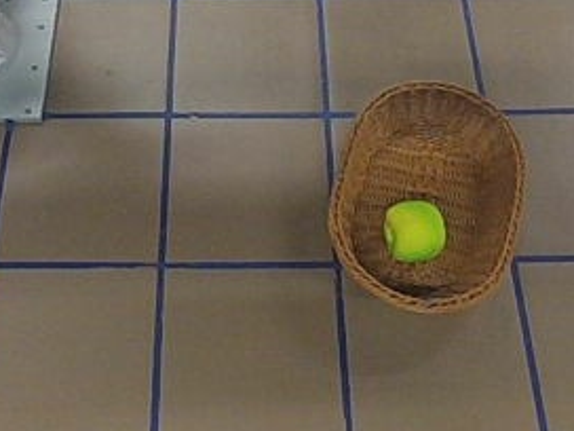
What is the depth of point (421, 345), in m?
1.005
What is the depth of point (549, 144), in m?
1.152
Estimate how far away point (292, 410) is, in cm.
96.9
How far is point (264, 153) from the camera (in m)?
1.151
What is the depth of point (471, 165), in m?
1.117
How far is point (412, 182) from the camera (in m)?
1.101
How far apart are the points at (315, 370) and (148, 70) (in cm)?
52.8
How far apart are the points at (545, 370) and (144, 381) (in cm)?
51.1
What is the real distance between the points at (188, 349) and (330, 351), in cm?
18.3
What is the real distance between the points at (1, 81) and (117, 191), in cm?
26.5
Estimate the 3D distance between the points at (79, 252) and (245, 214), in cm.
23.9
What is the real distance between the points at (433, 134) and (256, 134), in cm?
26.3
